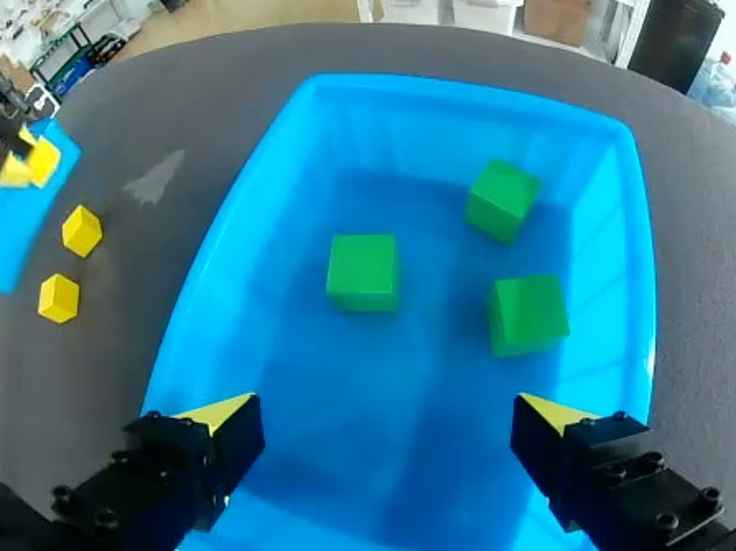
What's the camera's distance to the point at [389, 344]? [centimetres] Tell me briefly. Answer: The point at [389, 344] has a depth from the camera of 17.1 cm.
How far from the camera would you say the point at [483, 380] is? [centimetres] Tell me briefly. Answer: The point at [483, 380] sits 15.5 cm from the camera.
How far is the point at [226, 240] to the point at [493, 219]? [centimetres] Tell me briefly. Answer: The Euclidean distance from the point at [226, 240] to the point at [493, 219] measures 12.7 cm.
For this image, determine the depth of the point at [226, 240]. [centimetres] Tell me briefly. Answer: The camera is separated from the point at [226, 240] by 14.1 cm.
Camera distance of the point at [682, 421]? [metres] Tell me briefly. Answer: The point at [682, 421] lies at roughly 0.124 m from the camera.
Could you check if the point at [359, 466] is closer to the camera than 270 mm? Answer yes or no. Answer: yes
